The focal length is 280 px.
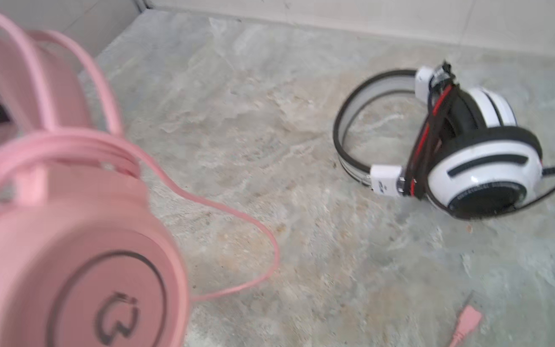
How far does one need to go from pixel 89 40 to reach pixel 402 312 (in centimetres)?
83.6

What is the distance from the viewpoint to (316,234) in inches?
13.54

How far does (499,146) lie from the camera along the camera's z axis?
0.847ft

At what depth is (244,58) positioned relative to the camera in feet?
1.911

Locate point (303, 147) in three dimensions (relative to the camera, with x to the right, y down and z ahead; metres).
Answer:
(0.037, -0.031, 0.430)

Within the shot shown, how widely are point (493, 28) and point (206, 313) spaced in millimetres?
589

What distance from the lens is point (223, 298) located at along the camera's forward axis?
12.51 inches

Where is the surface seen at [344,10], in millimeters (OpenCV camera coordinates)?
(127, -278, 585)

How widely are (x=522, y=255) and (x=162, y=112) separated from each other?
0.556 metres

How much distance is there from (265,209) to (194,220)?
0.099m

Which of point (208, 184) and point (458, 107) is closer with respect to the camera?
point (458, 107)

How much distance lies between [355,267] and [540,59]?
16.71 inches

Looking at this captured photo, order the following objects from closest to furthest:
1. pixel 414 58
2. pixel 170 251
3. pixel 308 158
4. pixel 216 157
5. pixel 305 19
pixel 170 251 < pixel 308 158 < pixel 216 157 < pixel 414 58 < pixel 305 19

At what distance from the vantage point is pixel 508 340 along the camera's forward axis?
0.245m

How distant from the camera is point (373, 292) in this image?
29.3 centimetres

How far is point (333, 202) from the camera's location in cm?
36.7

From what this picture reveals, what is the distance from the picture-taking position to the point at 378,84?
417 mm

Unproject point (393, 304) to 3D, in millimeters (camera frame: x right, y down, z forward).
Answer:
(123, 130, 282)

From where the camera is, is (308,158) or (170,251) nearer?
(170,251)

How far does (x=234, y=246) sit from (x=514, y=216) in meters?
0.332

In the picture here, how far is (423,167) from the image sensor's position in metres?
0.301

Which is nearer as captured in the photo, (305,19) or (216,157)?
(216,157)

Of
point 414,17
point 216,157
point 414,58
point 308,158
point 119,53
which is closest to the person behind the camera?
point 308,158
